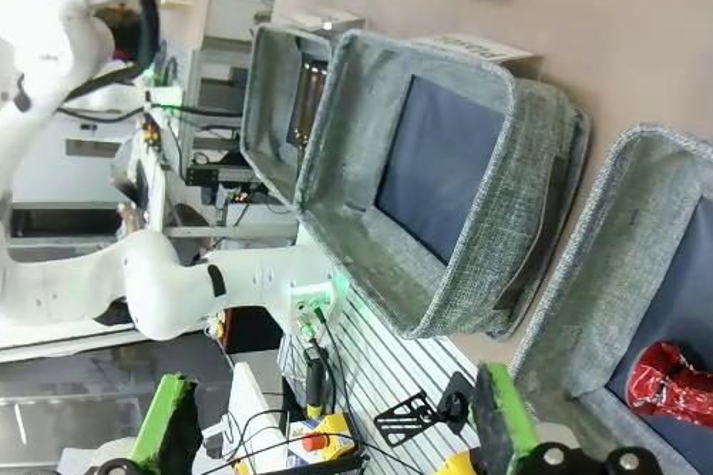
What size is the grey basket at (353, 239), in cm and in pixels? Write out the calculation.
True size ≈ 22.6 cm
Edges: (397, 331), (473, 57)
Size in the image = √((473 - 397)² + (331 - 57)²) = 284 px
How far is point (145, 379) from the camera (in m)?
3.480
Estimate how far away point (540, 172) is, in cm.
34.8
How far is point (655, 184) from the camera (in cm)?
29.6
